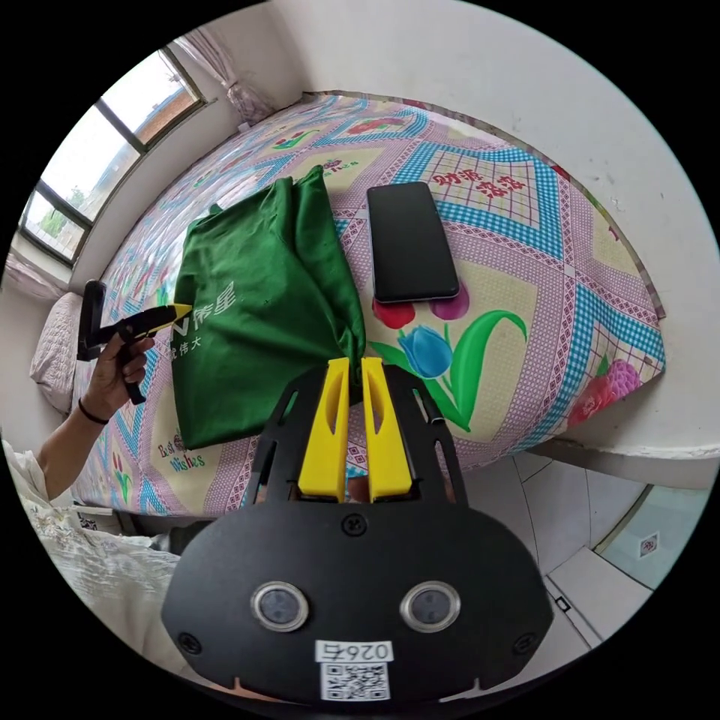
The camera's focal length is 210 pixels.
Given the spot at (409, 460) and the spot at (253, 247), return the one farther from the camera. Answer: The spot at (253, 247).
Depth estimate for the spot at (424, 470), please. Answer: 0.063 metres.
The spot at (209, 338) is how far from the camera? Answer: 0.232 metres.
